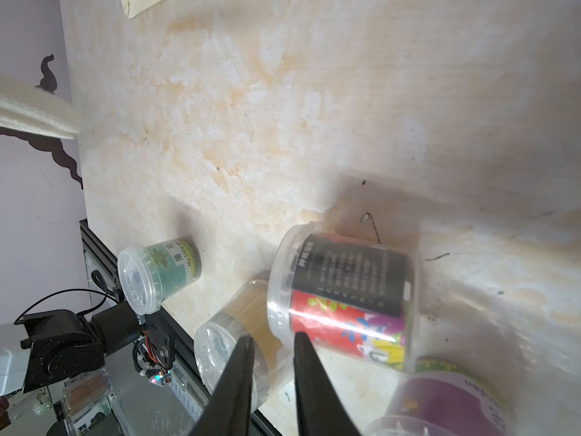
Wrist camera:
The distance between the lens and the spot at pixel <382, 190> is 152 millimetres.
From where the picture was taken, the spot at pixel <186, 384> is about 357 millimetres away.
Seen from the camera, the spot at pixel <285, 112> lies at a depth of 180 millimetres.
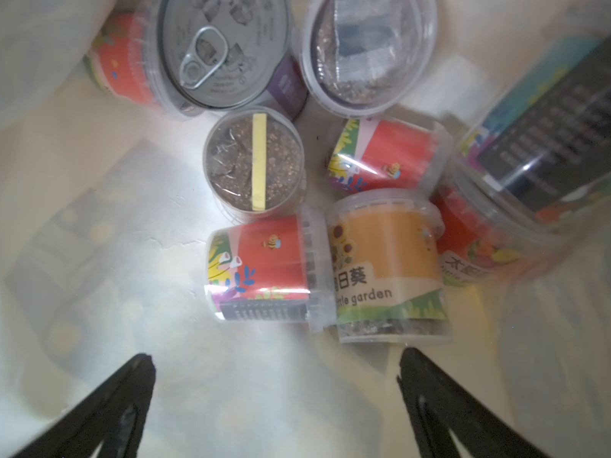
The distance between the lens and the spot at pixel <440, 130> is 158 millimetres.
From where the picture was taken, the spot at pixel <420, 320> is about 133 millimetres away.
Seen from the camera, the spot at pixel <415, 68> lies at a depth of 138 millimetres.
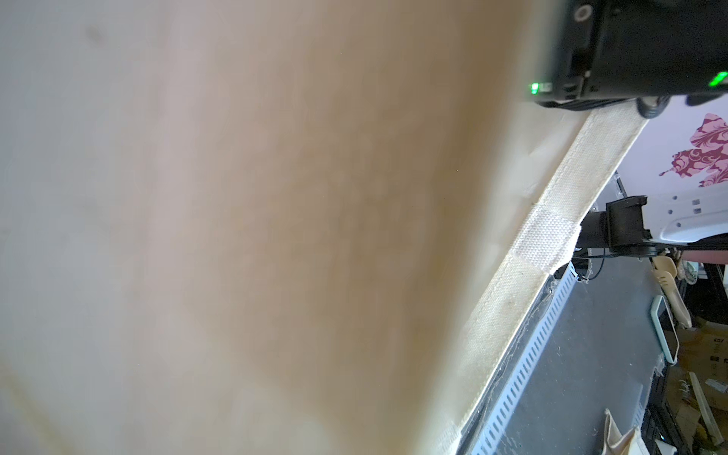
The distance between the lens and the spot at pixel <643, 276> is 646 millimetres.
From where the picture was taken, the spot at pixel <632, 317> is about 593 millimetres away.
Seen from the camera, the spot at pixel <619, 298> lies at a depth of 574 millimetres.
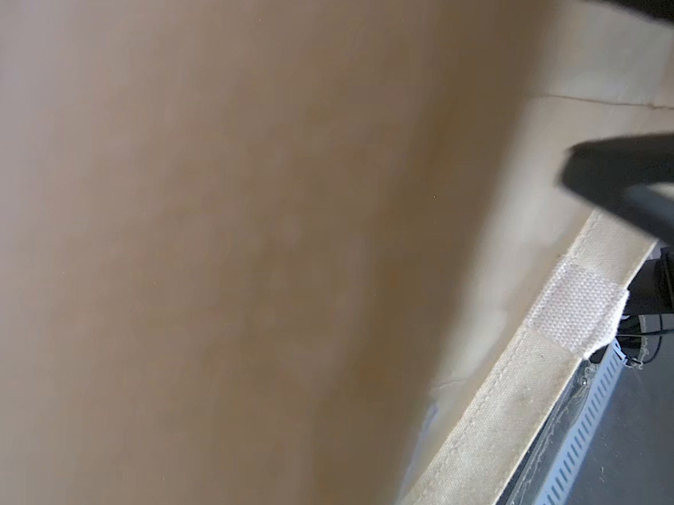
The distance between the lens and the spot at pixel <655, 290> is 482 millimetres.
From where the picture was taken, the spot at pixel <618, 502> is about 477 millimetres away.
Seen from the camera, the spot at pixel <282, 459> lies at a depth of 277 millimetres.
